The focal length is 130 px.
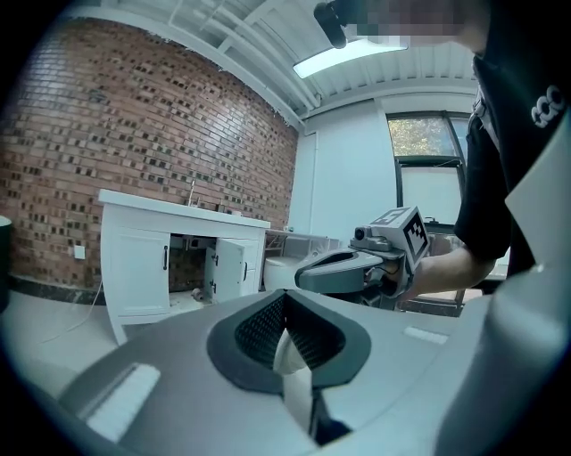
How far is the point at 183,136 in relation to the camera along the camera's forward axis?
852mm

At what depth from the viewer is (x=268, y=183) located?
1.694m

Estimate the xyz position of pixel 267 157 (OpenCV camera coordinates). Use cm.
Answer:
(-24.3, -88.9, 162.7)

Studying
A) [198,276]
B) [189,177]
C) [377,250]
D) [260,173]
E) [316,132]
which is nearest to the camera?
[377,250]

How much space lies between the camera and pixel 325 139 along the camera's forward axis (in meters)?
1.780

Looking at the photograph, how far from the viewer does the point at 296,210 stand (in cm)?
196.0

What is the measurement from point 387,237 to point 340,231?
1450 millimetres

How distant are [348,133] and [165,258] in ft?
7.534

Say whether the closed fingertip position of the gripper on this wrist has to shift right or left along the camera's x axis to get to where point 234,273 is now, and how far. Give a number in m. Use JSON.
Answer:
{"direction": "left", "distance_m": 0.260}

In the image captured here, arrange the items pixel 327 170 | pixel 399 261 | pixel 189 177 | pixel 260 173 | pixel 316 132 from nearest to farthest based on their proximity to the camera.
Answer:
pixel 399 261, pixel 189 177, pixel 260 173, pixel 327 170, pixel 316 132

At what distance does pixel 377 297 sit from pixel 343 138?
2072 mm

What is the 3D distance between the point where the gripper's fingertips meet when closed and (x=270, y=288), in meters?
1.356

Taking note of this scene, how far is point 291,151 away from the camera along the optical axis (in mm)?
1996

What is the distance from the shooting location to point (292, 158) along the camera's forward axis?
202.7 cm

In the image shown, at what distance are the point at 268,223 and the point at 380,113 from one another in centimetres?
205.4

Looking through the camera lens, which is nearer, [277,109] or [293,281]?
[293,281]

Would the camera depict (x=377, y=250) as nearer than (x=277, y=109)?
Yes

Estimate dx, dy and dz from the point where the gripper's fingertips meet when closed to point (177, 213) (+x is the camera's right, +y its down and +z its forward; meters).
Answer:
(-0.520, -0.112, 0.429)

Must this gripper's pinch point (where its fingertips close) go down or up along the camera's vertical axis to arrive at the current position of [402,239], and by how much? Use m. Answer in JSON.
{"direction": "up", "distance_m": 0.037}

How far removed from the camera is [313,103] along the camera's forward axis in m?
1.643

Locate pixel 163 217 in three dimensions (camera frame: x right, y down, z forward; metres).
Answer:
(-0.588, -0.038, 0.518)

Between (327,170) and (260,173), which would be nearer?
(260,173)

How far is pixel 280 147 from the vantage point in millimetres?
1807

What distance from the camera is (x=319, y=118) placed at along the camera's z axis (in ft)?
6.169

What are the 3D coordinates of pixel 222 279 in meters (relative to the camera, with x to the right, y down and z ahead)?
(-0.352, 0.299, 0.680)

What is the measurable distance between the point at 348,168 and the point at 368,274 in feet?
5.704

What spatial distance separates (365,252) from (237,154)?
4.982 feet
